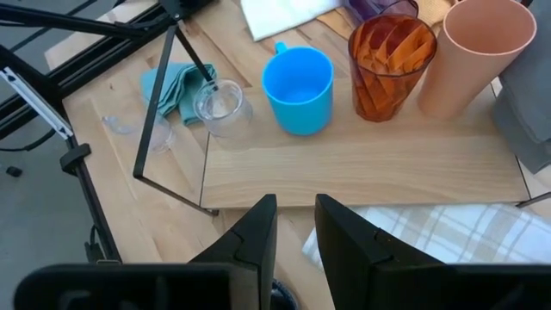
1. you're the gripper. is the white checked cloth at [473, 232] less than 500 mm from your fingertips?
yes
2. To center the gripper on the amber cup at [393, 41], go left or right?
right
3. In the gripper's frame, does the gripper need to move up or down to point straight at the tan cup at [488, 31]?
up
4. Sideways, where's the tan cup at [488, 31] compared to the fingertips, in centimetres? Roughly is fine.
right: 22
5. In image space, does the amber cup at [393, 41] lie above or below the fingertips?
above
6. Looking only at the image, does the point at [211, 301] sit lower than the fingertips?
yes
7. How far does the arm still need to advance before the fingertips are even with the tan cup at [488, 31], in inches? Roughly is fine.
9
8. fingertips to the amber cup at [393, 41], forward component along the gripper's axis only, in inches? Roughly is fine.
11
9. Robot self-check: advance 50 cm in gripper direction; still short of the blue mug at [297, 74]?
no
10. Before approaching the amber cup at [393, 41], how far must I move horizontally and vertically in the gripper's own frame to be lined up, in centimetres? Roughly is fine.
right: 13, then up: 7
